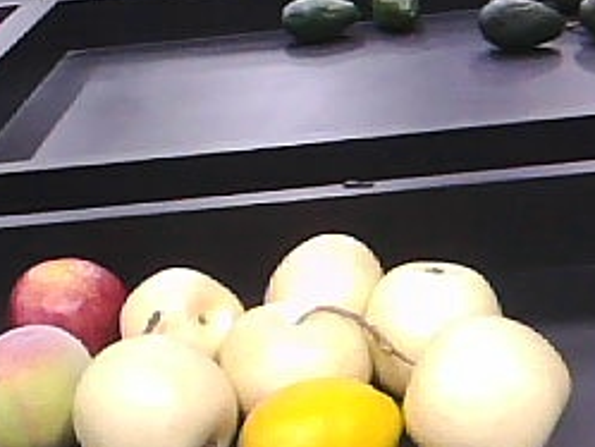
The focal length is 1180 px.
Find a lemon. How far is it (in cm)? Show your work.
Position in the image: (321, 429)
Endpoints: (241, 439), (401, 434)
Span in pixels = sqrt((401 - 241)^2 + (439 - 434)^2) = 160 px
Actual span ≈ 8.0 cm
Distance from the camera = focal length * actual span / span in pixels = 1180 * 8.0 / 160 = 59.0 cm
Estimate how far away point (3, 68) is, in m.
1.295
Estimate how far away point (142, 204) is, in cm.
83.3
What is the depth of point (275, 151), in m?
0.903
